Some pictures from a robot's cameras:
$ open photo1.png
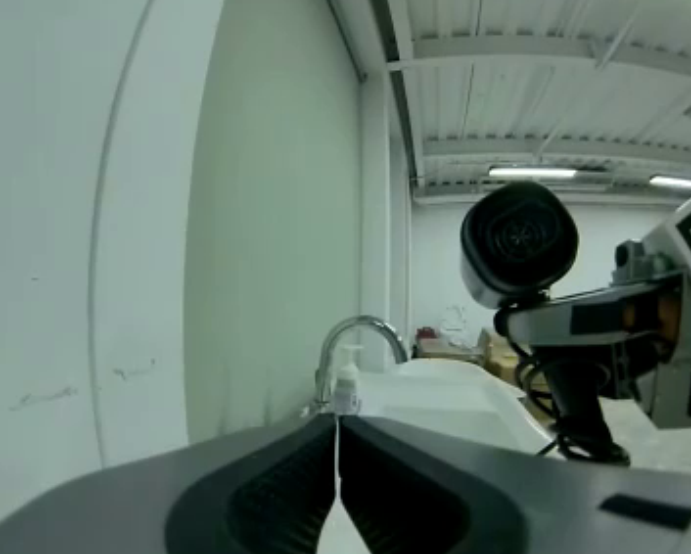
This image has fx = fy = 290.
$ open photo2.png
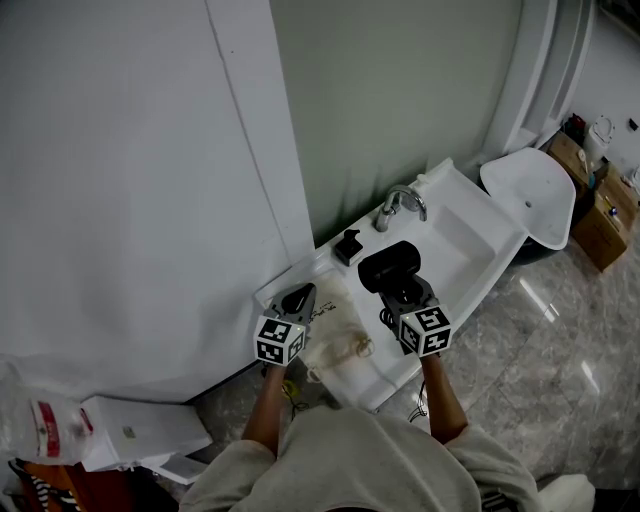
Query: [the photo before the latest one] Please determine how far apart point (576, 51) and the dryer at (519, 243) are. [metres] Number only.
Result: 2.78
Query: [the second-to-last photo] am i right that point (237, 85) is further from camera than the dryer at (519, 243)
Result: yes
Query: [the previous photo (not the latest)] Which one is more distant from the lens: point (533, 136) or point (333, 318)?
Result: point (533, 136)
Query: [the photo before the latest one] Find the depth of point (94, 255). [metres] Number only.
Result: 0.18
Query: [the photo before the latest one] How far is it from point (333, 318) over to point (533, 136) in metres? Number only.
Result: 3.58
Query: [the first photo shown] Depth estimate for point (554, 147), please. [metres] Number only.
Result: 3.11
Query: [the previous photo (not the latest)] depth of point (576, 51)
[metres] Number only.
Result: 1.59
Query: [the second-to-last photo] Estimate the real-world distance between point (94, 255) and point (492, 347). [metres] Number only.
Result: 3.00
